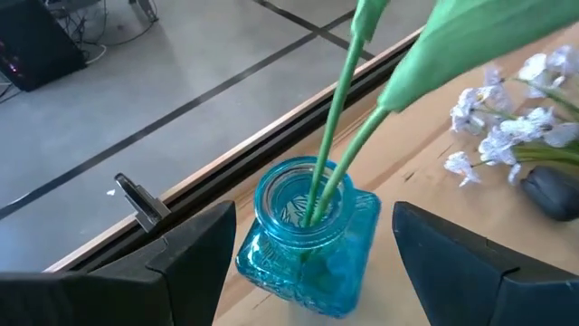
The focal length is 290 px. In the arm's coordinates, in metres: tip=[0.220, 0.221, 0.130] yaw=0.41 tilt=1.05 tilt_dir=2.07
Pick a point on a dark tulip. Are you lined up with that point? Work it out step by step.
Dark tulip: at (549, 186)
Spot straight below the gripper: (324, 247)
Error right in the picture ≈ 0.174 m
Error up in the picture ≈ 0.076 m
Picture right, in the arm's axes = (cos(yaw), sin(yaw)) = (cos(0.41), sin(0.41)) = (0.917, 0.399)
Picture up, in the arm's axes = (-sin(yaw), cos(yaw)) = (-0.399, 0.917)
Move = error right × picture right + error up × picture up = 0.174 × (0.917, 0.399) + 0.076 × (-0.399, 0.917) = (0.129, 0.139) m
Goal = tip + move = (0.220, 0.221) + (0.129, 0.139) = (0.349, 0.360) m
Distance to move = √(0.129² + 0.139²) = 0.190 m
Lined up (within 0.02 m)? 0.190 ≥ 0.02, so no
